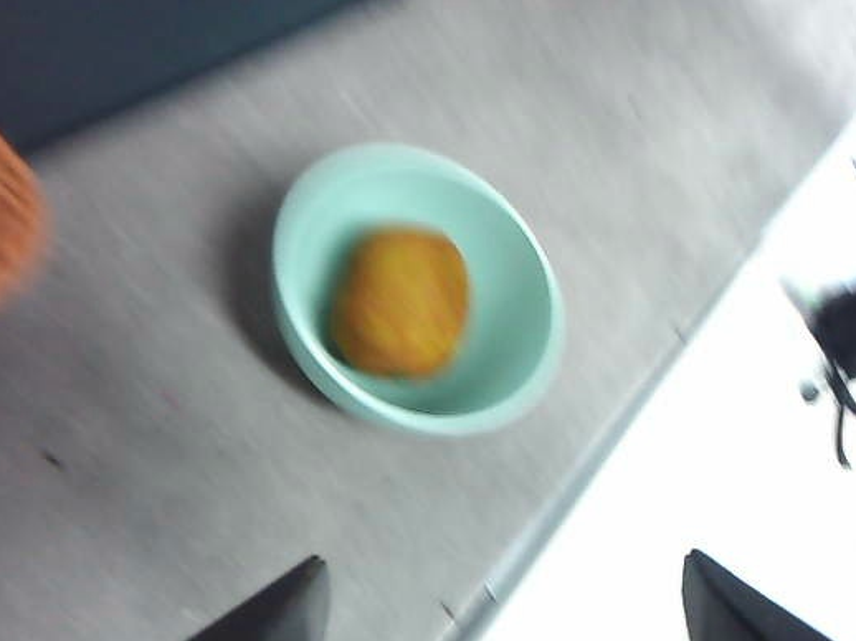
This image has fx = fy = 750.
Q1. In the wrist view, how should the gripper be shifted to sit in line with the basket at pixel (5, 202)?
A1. The offset is 146 mm left and 47 mm up.

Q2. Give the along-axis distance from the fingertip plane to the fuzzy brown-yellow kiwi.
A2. About 192 mm along the axis.

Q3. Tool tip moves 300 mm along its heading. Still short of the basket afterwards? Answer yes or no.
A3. no

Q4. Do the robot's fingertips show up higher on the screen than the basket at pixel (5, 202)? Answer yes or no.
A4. No.

